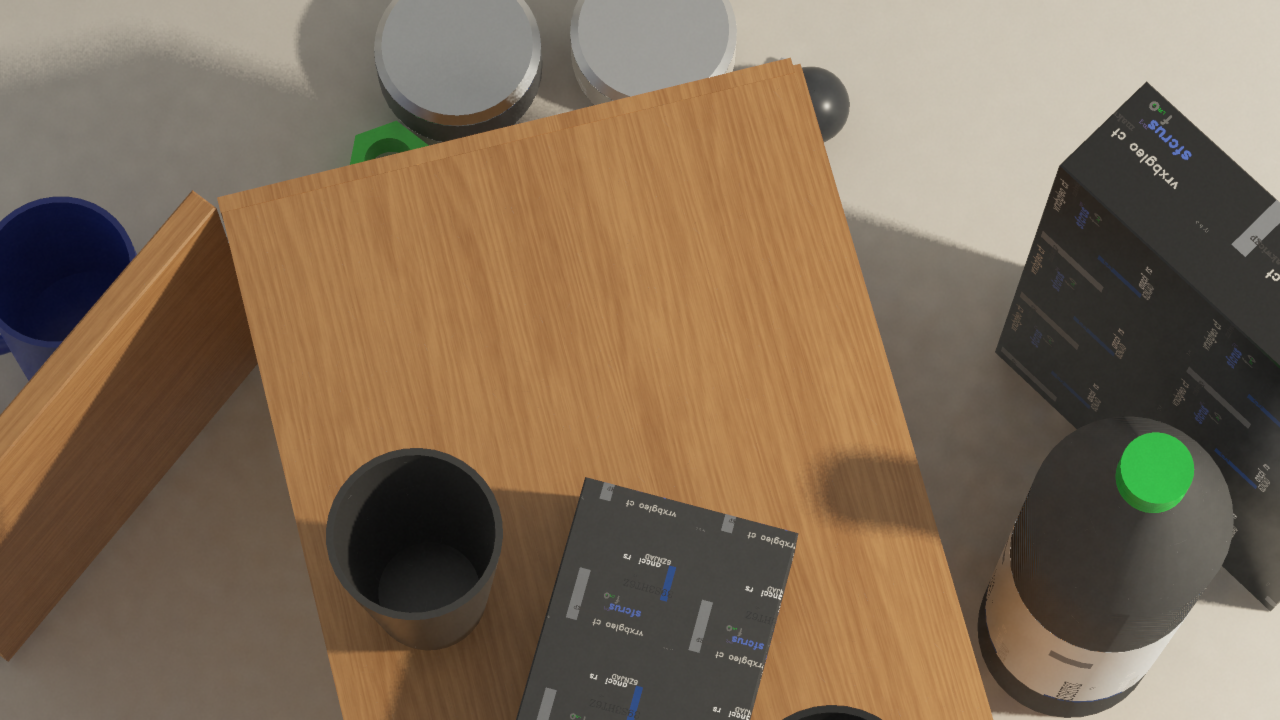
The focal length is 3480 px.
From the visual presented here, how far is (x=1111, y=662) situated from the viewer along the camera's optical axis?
1.576 m

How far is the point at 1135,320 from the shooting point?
5.116 ft

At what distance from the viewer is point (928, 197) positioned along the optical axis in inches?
70.10

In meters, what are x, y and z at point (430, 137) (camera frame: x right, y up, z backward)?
(-0.107, 0.114, -1.782)

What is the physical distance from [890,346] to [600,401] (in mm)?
283

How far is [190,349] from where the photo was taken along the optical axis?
164.0 centimetres

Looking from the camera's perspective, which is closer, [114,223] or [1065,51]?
[114,223]

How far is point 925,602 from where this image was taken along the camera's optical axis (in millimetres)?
1489

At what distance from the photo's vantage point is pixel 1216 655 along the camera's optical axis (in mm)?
1712

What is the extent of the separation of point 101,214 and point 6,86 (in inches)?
6.68

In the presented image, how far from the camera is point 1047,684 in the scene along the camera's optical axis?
1643 mm

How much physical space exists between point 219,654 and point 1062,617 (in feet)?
1.430

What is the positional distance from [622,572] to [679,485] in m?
0.063

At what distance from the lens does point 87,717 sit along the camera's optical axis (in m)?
1.703

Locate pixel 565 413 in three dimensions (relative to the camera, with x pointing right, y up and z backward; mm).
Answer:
(-32, -23, -1513)

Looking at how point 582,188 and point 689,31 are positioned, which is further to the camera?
point 689,31

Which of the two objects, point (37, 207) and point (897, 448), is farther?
point (37, 207)
